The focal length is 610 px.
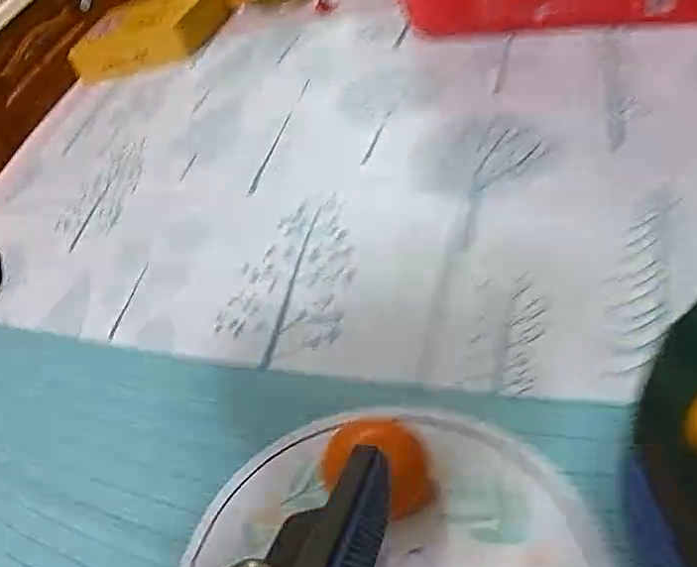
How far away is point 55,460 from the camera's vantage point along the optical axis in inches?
13.12

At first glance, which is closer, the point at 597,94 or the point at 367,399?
the point at 367,399

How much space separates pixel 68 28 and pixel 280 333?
4.895ft

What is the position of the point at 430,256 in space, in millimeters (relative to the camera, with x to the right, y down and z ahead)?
(46, -15, 337)

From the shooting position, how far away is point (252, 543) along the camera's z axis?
26.5cm

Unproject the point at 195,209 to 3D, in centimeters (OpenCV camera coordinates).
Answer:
(-11.3, -5.3, 43.2)

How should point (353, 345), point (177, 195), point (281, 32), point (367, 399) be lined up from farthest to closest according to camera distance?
point (281, 32) → point (177, 195) → point (353, 345) → point (367, 399)

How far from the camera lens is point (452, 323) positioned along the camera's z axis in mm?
305

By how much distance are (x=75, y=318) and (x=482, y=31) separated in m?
0.385

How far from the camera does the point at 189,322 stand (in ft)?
1.192

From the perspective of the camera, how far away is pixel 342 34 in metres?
0.541

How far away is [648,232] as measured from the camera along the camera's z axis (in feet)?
0.989

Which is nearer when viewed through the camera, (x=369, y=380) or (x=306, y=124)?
(x=369, y=380)

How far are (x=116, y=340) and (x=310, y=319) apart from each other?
5.48 inches

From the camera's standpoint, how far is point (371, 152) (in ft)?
1.345

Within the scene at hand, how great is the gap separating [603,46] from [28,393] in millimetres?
498

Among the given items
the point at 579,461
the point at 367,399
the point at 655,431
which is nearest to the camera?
the point at 655,431

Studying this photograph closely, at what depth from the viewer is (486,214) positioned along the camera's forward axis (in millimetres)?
344

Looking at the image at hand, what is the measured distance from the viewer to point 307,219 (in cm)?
38.6

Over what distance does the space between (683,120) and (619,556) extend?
0.287m

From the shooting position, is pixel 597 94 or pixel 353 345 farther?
pixel 597 94

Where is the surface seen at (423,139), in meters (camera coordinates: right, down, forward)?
(0.049, -0.098, 0.404)

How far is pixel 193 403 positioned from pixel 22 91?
1.353 meters
